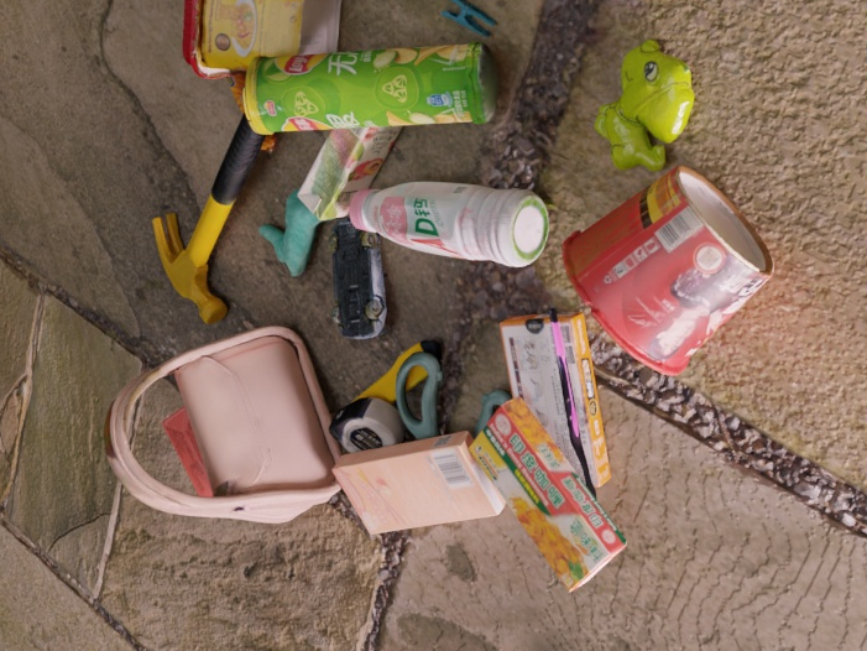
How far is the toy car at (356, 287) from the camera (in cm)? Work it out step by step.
Opposite edges: (346, 218), (351, 339)
Actual size ≈ 12.0 cm
Size in the image = √((351 - 346)² + (339 - 218)²) = 121 px
Focal length ≈ 1130 px
Depth = focal length · actual size / size in the image = 1130 · 12.0 / 121 = 112.1 cm
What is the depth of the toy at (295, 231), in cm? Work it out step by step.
Opposite edges: (262, 224), (302, 274)
Actual size ≈ 6.5 cm
Size in the image = √((302 - 262)² + (274 - 224)²) = 64 px
Depth = focal length · actual size / size in the image = 1130 · 6.5 / 64 = 114.8 cm
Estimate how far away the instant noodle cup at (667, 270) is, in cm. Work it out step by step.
Opposite edges: (598, 322), (740, 213)
Actual size ≈ 13.7 cm
Size in the image = √((740 - 598)² + (322 - 213)²) = 179 px
Depth = focal length · actual size / size in the image = 1130 · 13.7 / 179 = 86.5 cm
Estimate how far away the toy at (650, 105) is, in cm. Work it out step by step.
Opposite edges: (672, 56), (617, 168)
Actual size ≈ 10.1 cm
Size in the image = √((672 - 617)² + (168 - 56)²) = 125 px
Depth = focal length · actual size / size in the image = 1130 · 10.1 / 125 = 91.3 cm
